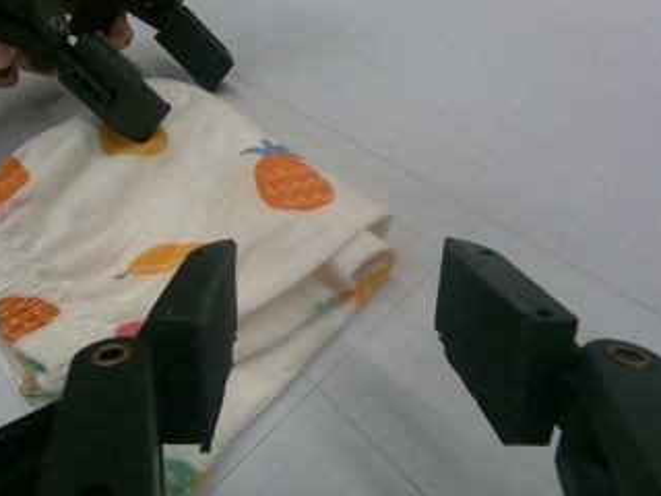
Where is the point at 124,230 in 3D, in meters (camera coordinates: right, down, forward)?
(-0.077, -0.007, 0.163)

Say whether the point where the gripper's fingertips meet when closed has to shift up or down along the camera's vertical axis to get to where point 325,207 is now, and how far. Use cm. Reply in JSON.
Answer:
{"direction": "up", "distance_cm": 2.2}

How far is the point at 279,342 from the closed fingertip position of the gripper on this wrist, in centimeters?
5.2

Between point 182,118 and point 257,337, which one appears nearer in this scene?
point 257,337

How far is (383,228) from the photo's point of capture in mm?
162

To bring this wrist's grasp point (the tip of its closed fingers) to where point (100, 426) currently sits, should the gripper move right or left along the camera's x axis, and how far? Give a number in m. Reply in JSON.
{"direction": "left", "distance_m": 0.028}

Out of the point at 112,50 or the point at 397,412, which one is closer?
the point at 397,412

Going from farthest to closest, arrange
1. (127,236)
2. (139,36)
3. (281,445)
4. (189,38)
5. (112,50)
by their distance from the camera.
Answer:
(139,36) > (189,38) > (112,50) > (127,236) > (281,445)

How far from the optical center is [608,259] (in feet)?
0.541

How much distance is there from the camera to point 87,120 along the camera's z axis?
0.185m

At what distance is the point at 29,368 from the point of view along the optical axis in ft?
0.408

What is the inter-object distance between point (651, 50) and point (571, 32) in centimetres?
3.7

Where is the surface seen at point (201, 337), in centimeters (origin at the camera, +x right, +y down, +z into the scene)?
(-2.0, 1.4, 6.9)

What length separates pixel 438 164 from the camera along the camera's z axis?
199 millimetres

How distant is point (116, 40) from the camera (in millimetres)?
230

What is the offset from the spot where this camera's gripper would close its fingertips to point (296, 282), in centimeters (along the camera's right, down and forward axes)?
(-1.1, 0.3, 3.3)

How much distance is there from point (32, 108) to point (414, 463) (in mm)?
281

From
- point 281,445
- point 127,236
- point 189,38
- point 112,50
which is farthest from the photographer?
point 189,38

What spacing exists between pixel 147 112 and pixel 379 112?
109 mm

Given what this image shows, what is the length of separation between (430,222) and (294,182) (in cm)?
5.8

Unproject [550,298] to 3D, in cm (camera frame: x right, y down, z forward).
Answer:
(3.7, 0.9, 7.9)

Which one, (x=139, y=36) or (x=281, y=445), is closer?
(x=281, y=445)

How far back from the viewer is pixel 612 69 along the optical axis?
223mm

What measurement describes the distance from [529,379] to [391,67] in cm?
20.5

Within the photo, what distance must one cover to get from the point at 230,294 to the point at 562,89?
0.201 meters

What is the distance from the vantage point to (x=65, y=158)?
0.170 meters

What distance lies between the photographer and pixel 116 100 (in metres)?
0.178
